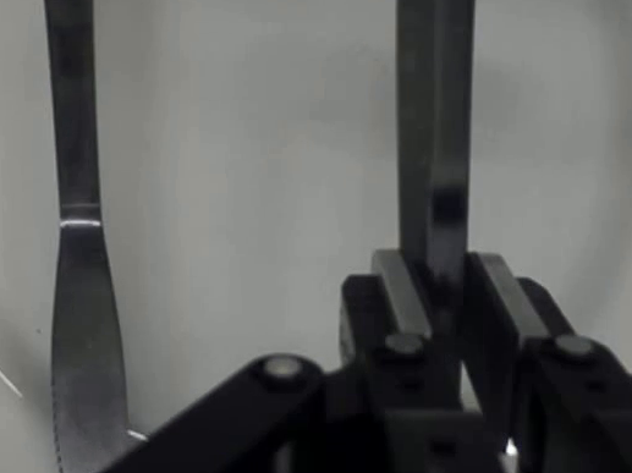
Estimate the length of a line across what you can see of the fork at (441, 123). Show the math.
Actual span ≈ 1.6 cm
Edges: (397, 123), (471, 124)
Apparent span = √((471 - 397)² + (124 - 123)²) = 74 px
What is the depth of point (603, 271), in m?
0.210
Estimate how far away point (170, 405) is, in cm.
21.7
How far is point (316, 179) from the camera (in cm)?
20.8
